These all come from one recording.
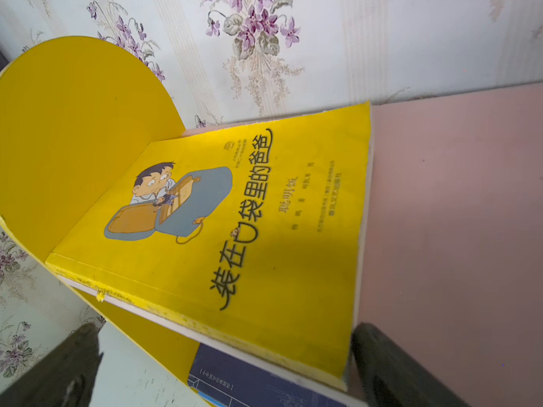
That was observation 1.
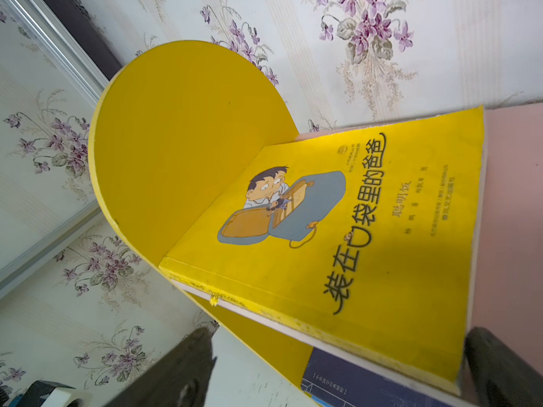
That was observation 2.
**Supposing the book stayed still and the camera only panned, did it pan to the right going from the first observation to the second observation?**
no

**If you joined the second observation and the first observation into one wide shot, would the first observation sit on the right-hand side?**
yes

